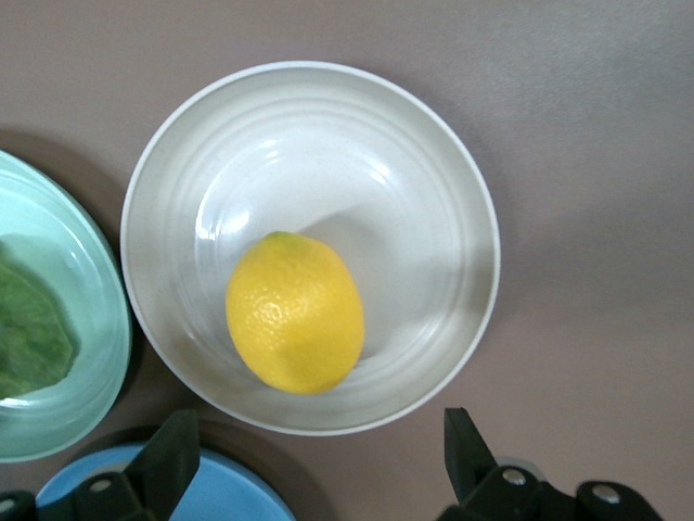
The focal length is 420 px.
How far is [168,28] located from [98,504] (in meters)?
0.221

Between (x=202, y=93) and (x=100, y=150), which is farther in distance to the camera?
(x=100, y=150)

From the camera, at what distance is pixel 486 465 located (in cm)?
11.3

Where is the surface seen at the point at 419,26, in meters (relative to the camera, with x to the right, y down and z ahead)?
(0.035, -0.119, 0.210)

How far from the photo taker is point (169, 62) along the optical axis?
0.224m

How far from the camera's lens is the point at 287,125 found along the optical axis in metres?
0.216

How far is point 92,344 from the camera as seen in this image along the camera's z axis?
257mm

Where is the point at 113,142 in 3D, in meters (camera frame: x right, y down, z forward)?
(-0.134, -0.068, 0.236)

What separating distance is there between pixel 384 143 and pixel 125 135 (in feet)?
0.479

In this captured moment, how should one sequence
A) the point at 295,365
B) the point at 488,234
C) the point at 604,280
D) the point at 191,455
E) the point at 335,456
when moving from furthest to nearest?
the point at 335,456 → the point at 604,280 → the point at 488,234 → the point at 295,365 → the point at 191,455

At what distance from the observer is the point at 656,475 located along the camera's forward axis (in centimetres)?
24.9

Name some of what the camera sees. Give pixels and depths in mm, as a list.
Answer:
- lemon (295, 313): 180 mm
- blue plate (217, 499): 264 mm
- green plate (76, 326): 257 mm

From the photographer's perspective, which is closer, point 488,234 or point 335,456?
point 488,234

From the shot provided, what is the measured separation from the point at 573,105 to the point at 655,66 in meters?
0.041

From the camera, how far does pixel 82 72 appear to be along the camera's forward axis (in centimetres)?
22.9

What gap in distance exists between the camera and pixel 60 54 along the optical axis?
0.748ft

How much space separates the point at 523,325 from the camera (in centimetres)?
23.8

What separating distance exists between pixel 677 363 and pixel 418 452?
0.157 metres
